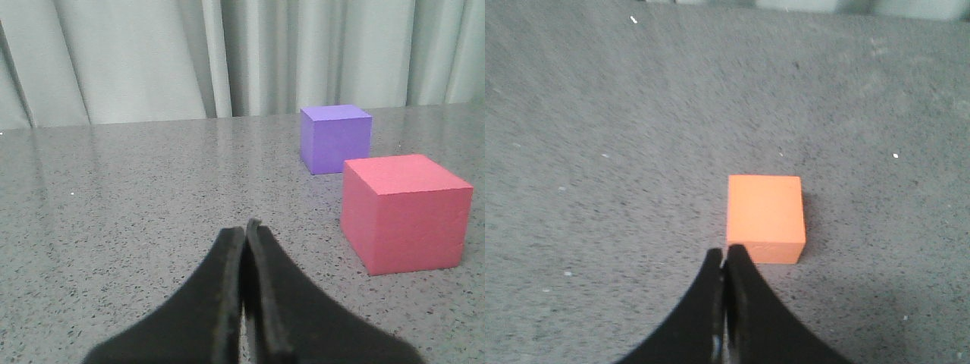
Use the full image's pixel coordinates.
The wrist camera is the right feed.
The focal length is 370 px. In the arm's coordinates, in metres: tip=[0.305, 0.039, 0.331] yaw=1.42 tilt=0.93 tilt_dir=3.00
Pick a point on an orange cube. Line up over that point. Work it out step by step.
Orange cube: pixel (765, 218)
Going straight down, the gripper lands at: (738, 361)
Offset right in the image ≈ 0.025 m
Offset up in the image ≈ 0.096 m
Image right, in the arm's axes = (cos(yaw), sin(yaw)) = (cos(1.42), sin(1.42)) = (0.150, 0.989)
Image up, in the arm's axes = (-sin(yaw), cos(yaw)) = (-0.989, 0.150)
Move = offset right × image right + offset up × image up = 0.025 × (0.150, 0.989) + 0.096 × (-0.989, 0.150) = (-0.091, 0.039) m
Goal = tip + move = (0.305, 0.039) + (-0.091, 0.039) = (0.214, 0.078) m
Length of the move = √((-0.091)² + 0.039²) = 0.099 m
Lined up before moving (within 0.02 m)? 0.099 ≥ 0.02, so no
